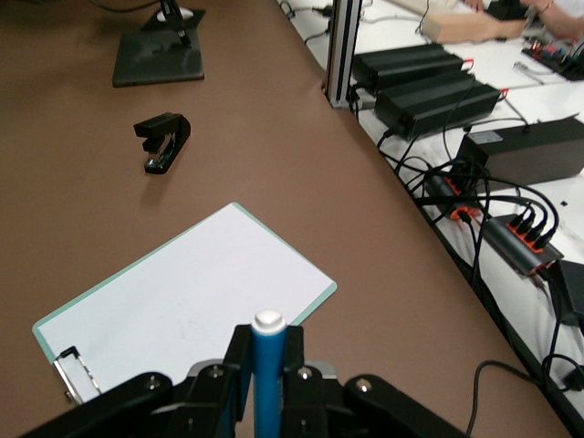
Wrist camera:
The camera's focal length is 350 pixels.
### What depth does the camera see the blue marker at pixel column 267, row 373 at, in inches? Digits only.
5.9

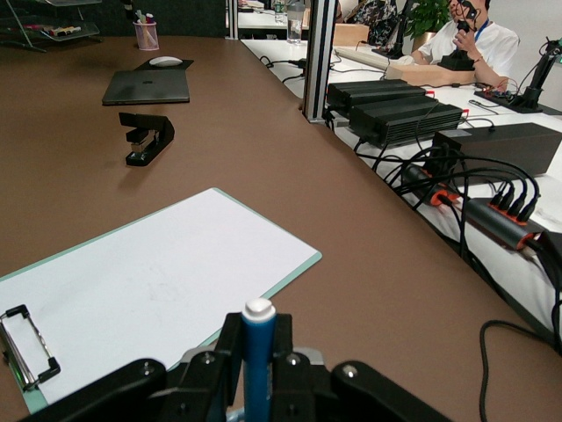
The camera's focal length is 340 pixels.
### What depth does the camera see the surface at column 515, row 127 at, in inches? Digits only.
25.2

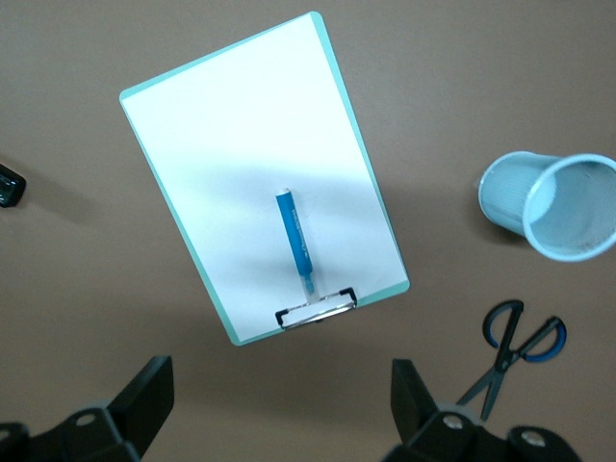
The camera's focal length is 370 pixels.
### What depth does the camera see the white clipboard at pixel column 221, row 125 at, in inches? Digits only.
15.3

